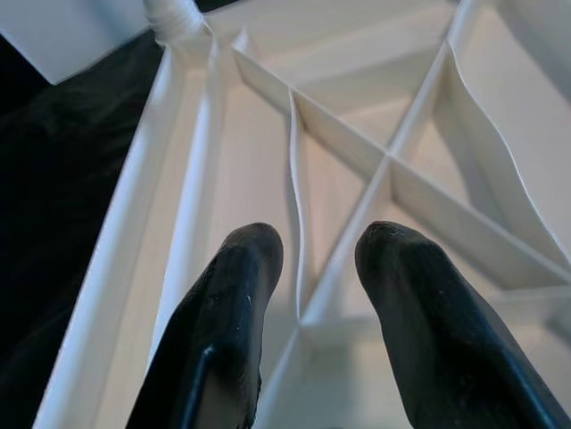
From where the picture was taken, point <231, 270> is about 7.1 cm away.
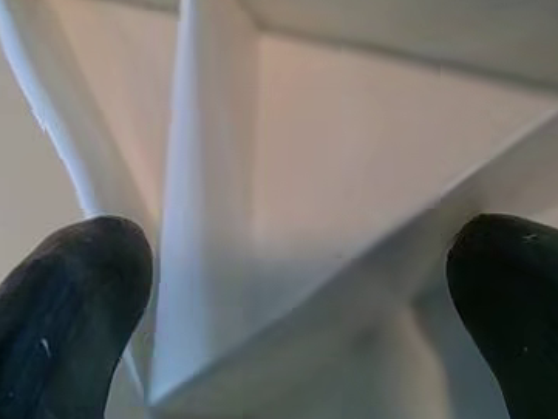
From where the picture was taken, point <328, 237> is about 11.5 cm away.
